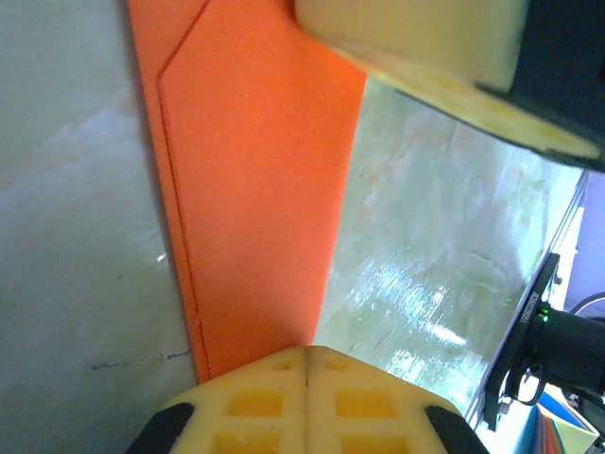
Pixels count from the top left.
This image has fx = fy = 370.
In camera coordinates, the spot at (x=388, y=14) has a depth of 57mm.
In camera coordinates, the spot at (x=84, y=51) has a depth of 47mm.
In camera coordinates, the spot at (x=479, y=379) has a depth of 275mm.
In camera coordinates, the spot at (x=402, y=148) has a depth of 113mm.
In camera coordinates, the spot at (x=117, y=272) has a depth of 56mm.
